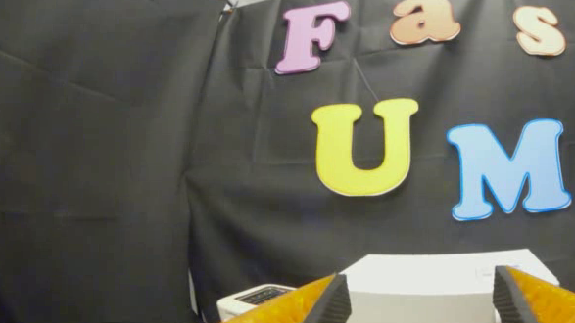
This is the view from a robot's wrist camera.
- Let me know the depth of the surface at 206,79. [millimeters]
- 1309 mm
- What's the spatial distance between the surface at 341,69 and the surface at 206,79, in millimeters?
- 603 mm
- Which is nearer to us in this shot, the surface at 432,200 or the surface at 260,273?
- the surface at 432,200
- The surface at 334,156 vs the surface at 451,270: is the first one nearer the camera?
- no
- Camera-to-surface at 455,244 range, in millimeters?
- 792 mm
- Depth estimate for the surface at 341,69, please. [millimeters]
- 1090 mm
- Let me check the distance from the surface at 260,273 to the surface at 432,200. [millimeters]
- 663 mm
